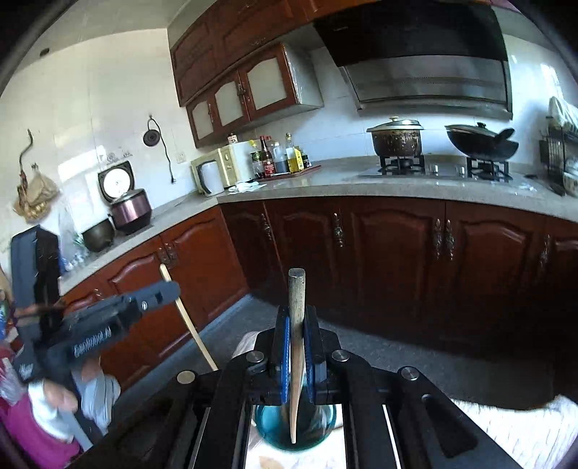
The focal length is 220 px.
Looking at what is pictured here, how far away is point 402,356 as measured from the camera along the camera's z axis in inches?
36.23

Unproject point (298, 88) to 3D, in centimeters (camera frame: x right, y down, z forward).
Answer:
(4.1, -88.8, 93.6)

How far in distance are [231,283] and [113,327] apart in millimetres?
1392

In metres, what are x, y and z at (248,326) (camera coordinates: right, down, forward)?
(-0.277, 0.455, 1.377)

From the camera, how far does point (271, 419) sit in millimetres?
284

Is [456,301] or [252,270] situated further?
[252,270]

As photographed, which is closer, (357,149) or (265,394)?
(265,394)

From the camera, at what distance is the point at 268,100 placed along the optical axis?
1.035 meters

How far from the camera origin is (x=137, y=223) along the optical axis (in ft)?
3.240

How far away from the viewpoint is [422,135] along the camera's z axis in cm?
90.4

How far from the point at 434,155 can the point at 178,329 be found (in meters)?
1.768

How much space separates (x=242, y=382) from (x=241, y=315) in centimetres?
150.4

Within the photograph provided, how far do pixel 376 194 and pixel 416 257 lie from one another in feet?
0.913

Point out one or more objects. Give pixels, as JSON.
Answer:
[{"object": "quilted cream cloth", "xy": [506, 426]}, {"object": "thicker chopstick", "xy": [296, 289]}]

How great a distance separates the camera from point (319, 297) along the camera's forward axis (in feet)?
3.858

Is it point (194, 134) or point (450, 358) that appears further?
point (194, 134)

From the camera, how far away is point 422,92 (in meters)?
0.733

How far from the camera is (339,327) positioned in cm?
120.9
